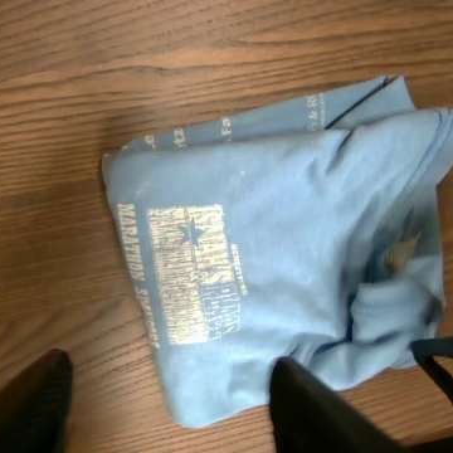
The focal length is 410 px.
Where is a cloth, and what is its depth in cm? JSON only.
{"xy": [268, 199], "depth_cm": 26.4}
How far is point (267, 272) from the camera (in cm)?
27.5
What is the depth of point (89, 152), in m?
0.279
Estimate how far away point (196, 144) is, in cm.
28.4
